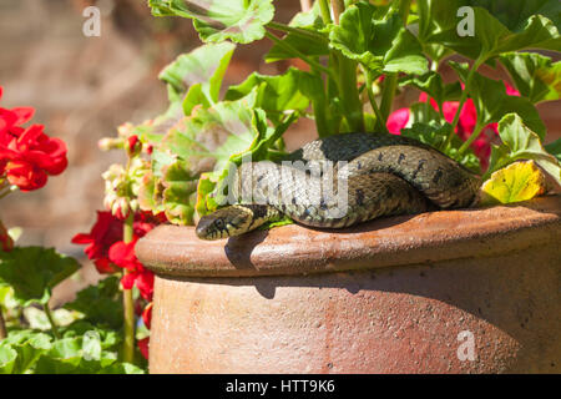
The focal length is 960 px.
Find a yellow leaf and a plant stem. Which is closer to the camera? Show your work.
Yellow leaf: pixel (514, 183), depth: about 55.8 cm
Plant stem: pixel (129, 301), depth: about 65.9 cm
Compare the depths: 55.8 < 65.9
Closer to the camera: yellow leaf
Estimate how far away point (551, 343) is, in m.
0.524
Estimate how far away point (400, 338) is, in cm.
50.7
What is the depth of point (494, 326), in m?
0.512
